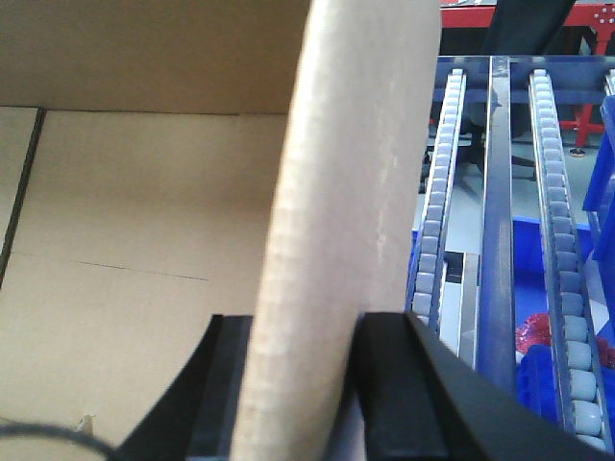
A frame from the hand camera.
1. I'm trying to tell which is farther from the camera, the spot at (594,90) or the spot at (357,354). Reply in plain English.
Looking at the spot at (594,90) and the spot at (357,354), the one further back is the spot at (594,90).
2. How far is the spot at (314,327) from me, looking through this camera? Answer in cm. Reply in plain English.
The camera depth at the spot at (314,327) is 8 cm.
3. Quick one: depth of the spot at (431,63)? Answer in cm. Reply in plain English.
The spot at (431,63) has a depth from the camera of 19 cm.
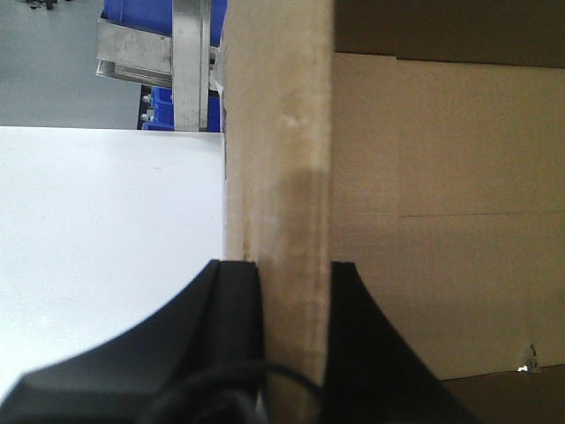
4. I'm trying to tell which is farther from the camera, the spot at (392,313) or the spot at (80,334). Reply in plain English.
Looking at the spot at (392,313) and the spot at (80,334), the one further back is the spot at (80,334).
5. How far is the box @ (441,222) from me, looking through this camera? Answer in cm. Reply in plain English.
The camera depth at the box @ (441,222) is 36 cm.
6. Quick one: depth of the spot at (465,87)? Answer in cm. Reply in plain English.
The spot at (465,87) has a depth from the camera of 37 cm.
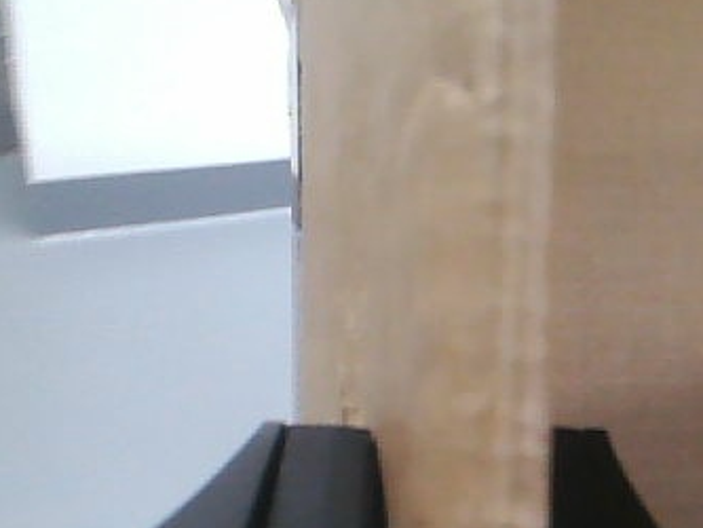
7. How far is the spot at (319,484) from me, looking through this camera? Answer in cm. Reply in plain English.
The camera depth at the spot at (319,484) is 9 cm.
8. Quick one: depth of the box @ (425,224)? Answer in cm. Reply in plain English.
The box @ (425,224) has a depth from the camera of 8 cm.
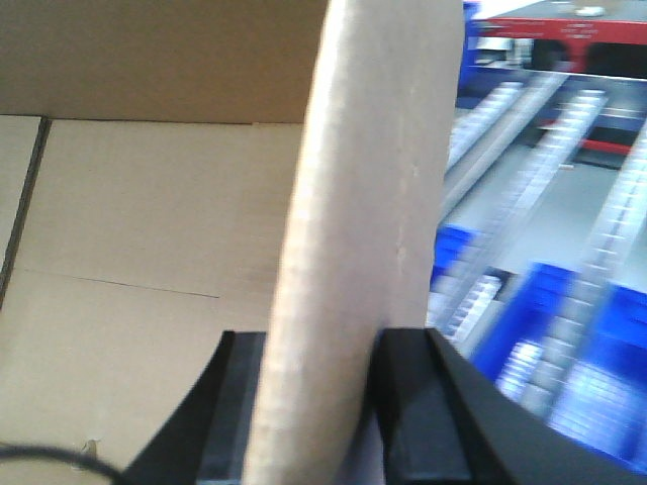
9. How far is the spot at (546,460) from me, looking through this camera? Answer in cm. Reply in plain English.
The camera depth at the spot at (546,460) is 6 cm.
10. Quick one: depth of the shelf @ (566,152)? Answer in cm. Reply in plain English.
The shelf @ (566,152) has a depth from the camera of 90 cm.
